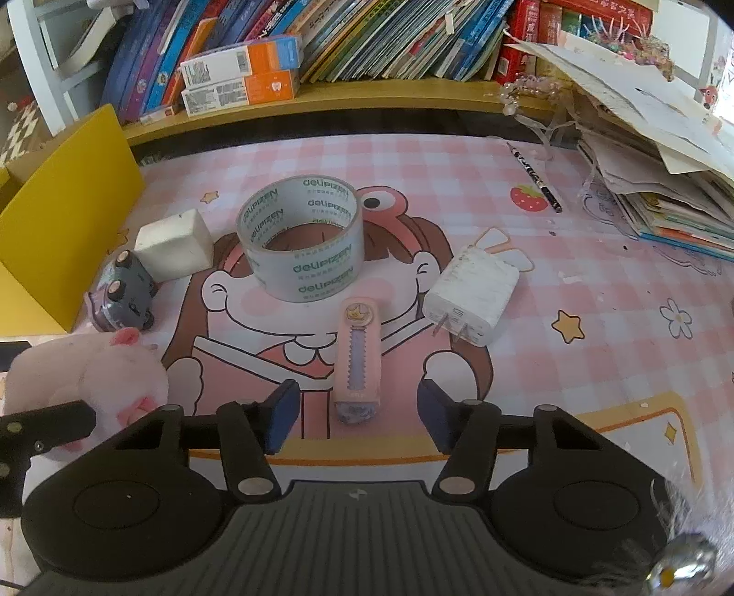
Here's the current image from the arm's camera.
how wide the pink correction tape dispenser is, in millimeters? Roughly is fine. Reply in plain English.
About 24 millimetres across.

Need the closer of the pink checked cartoon mat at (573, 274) and the pencil to the camera. Reply in plain English.
The nearer one is the pink checked cartoon mat.

Determine whether the white charger plug or the white block is closer to the camera. Reply in plain English.
Pretty sure it's the white charger plug.

What's the depth of the toy car in this frame, in millimeters? Roughly is fine. Reply in plain English.
I'd say 187 millimetres.

Distance of the pink correction tape dispenser from the lens, in millimeters? Roughly is fine. Reply in plain English.
I'd say 179 millimetres.

